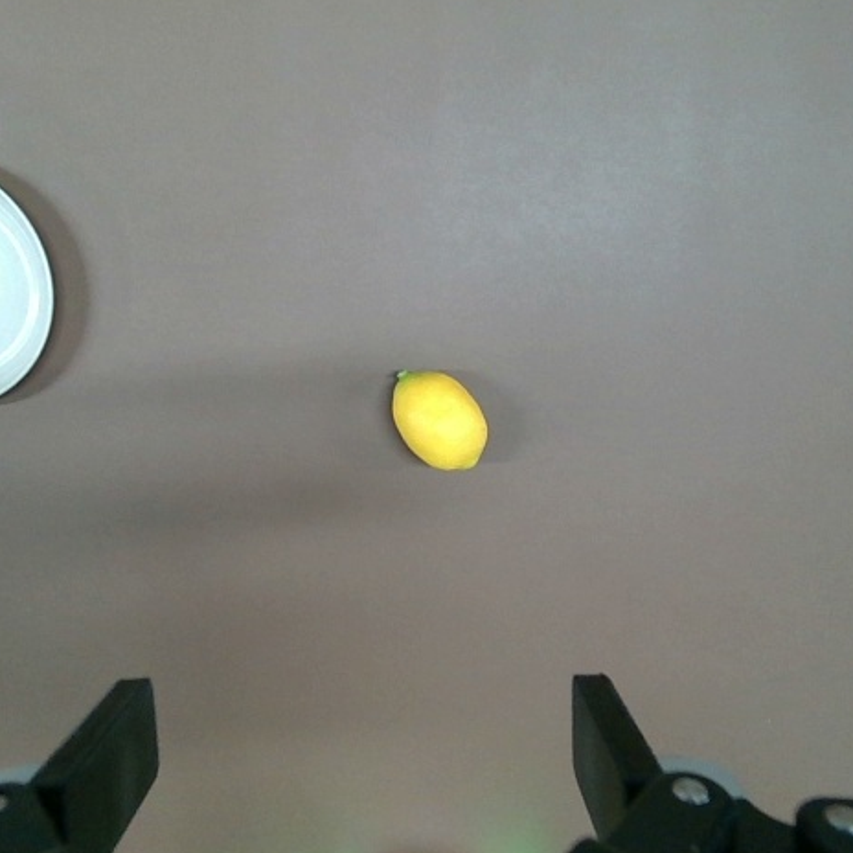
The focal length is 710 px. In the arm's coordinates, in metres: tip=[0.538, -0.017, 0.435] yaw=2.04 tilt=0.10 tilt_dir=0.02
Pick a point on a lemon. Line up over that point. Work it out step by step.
Lemon: pixel (438, 416)
Where the gripper would land: (414, 404)
Offset right in the image ≈ 0.017 m
Offset up in the image ≈ -0.008 m
Image right, in the arm's axes = (cos(yaw), sin(yaw)) = (cos(2.04), sin(2.04)) = (-0.452, 0.892)
Image up, in the arm's axes = (-sin(yaw), cos(yaw)) = (-0.892, -0.452)
Move = offset right × image right + offset up × image up = 0.017 × (-0.452, 0.892) + (-0.008) × (-0.892, -0.452) = (-0.001, 0.019) m
Target = tip + move = (0.538, -0.017) + (-0.001, 0.019) = (0.537, 0.002) m
Distance to move = √((-0.001)² + 0.019²) = 0.019 m
Already lined up (within 0.02 m)? 0.019 < 0.02, so yes
